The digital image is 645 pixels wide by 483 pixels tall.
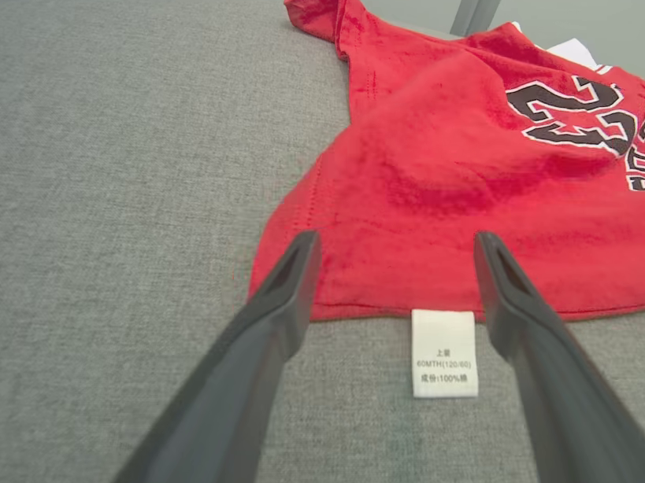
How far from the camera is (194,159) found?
0.185 meters

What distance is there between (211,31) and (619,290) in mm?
292

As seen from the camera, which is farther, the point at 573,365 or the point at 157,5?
the point at 157,5

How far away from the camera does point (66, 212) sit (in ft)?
0.526

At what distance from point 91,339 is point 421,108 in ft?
0.586

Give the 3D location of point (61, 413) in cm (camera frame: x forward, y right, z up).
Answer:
(12.3, -7.5, -5.0)

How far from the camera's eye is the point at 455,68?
0.228 meters

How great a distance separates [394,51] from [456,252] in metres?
0.173

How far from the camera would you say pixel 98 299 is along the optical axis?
14.2 cm

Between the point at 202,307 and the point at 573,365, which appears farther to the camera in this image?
the point at 202,307

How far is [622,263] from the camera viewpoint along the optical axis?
16.8 centimetres

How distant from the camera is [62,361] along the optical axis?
13.1cm

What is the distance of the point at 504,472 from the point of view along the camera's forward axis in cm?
12.6

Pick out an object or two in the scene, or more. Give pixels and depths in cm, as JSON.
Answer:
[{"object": "garment", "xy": [512, 172], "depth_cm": 18.9}, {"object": "white care label", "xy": [442, 353], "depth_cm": 14.3}]

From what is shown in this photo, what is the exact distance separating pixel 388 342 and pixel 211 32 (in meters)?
0.238

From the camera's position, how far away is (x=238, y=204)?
17.2 centimetres

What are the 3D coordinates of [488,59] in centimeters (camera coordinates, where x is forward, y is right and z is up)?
(26.7, 12.5, 13.9)
